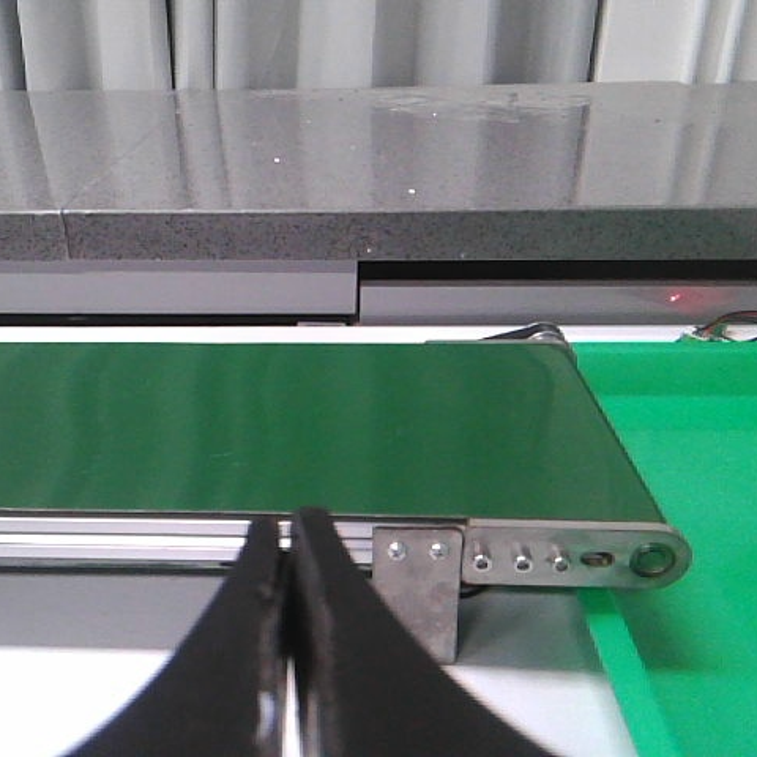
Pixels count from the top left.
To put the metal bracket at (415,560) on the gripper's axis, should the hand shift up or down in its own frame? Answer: Down
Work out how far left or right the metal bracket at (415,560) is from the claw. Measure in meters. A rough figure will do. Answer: Right 0.05 m
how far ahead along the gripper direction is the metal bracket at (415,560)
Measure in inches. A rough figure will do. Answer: About 6 in
